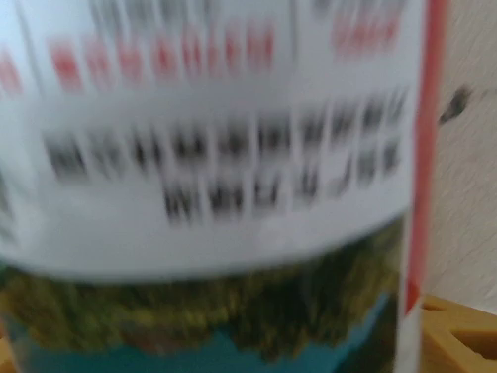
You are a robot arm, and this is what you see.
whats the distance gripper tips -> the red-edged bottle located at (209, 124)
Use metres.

0.062

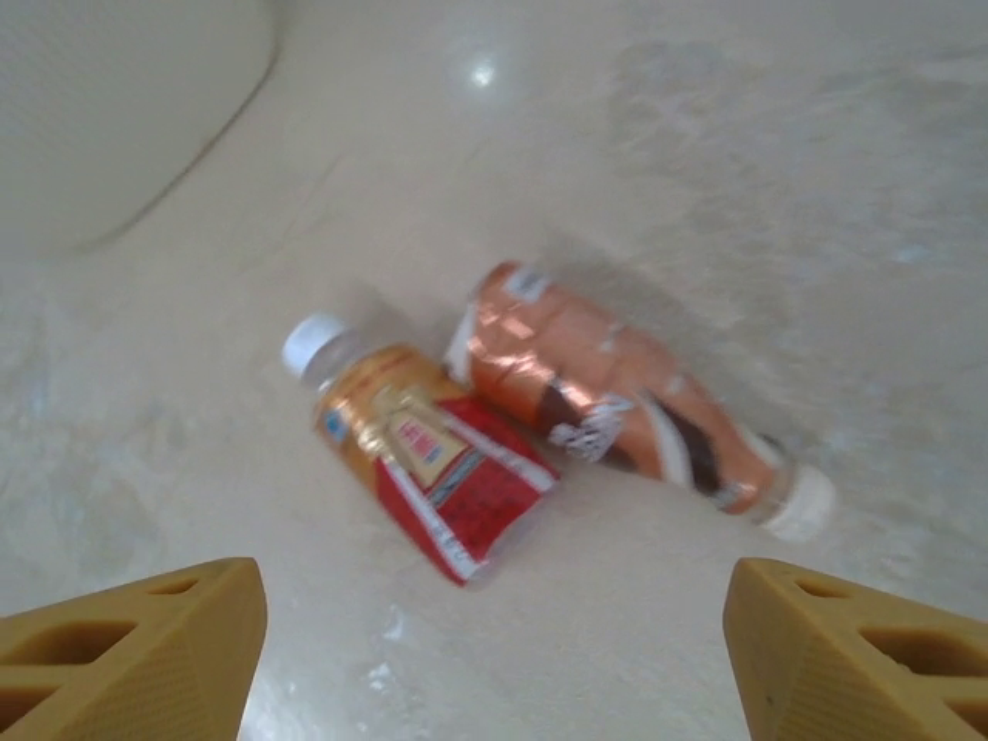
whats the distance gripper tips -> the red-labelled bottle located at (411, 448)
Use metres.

0.139

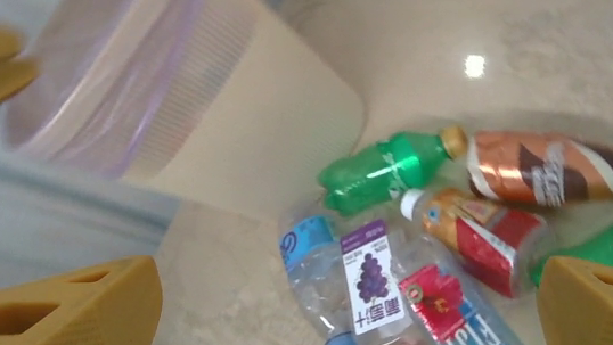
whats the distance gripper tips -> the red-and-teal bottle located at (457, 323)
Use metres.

0.266

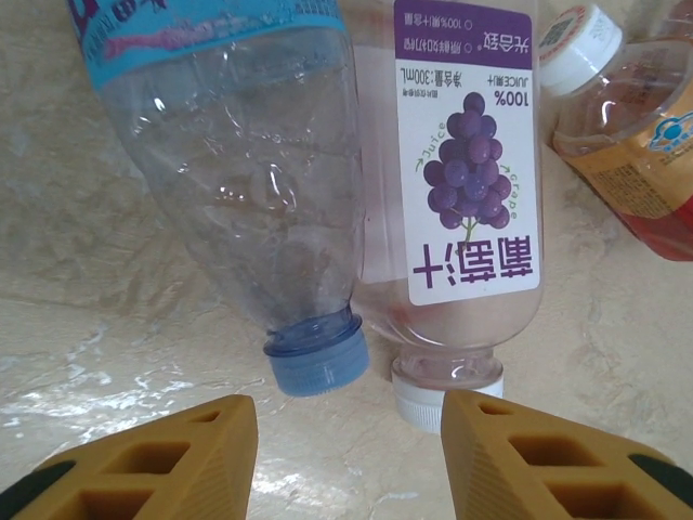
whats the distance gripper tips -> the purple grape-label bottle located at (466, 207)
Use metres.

0.077

